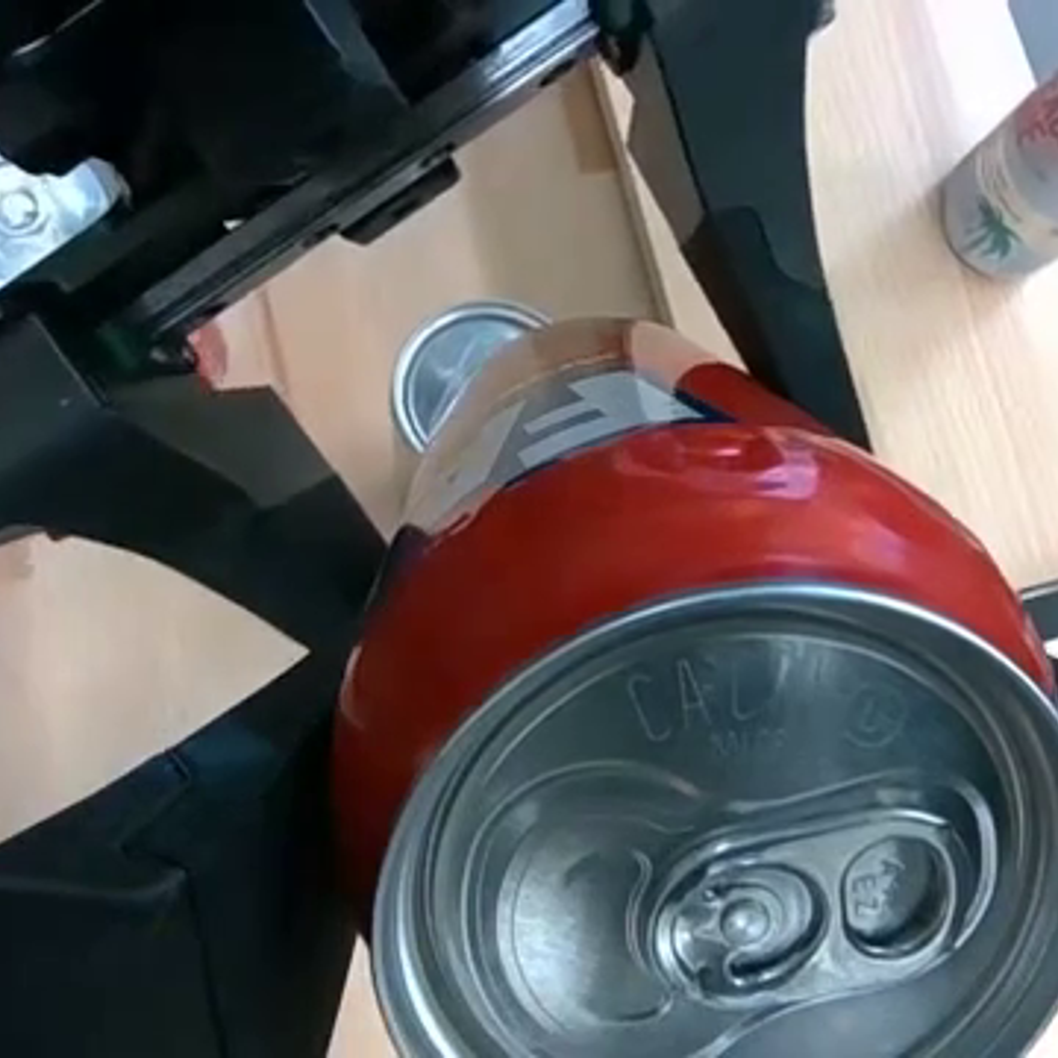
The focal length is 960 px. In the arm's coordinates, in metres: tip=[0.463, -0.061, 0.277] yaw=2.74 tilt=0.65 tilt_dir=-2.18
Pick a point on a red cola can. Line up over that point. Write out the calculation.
Red cola can: at (718, 794)
Going straight down, the gripper lands at: (708, 683)
Gap right in the image ≈ -0.010 m
Gap up in the image ≈ -0.013 m
Image right, in the arm's axes = (cos(yaw), sin(yaw)) = (cos(2.74), sin(2.74)) = (-0.920, 0.391)
Image up, in the arm's axes = (-sin(yaw), cos(yaw)) = (-0.391, -0.920)
Move = gap right × image right + gap up × image up = -0.010 × (-0.920, 0.391) + (-0.013) × (-0.391, -0.920) = (0.014, 0.008) m
New position = tip + move = (0.463, -0.061) + (0.014, 0.008) = (0.477, -0.053) m
Length of the move = √(0.014² + 0.008²) = 0.016 m
Lined up before the move (within 0.02 m)? 0.016 < 0.02, so yes
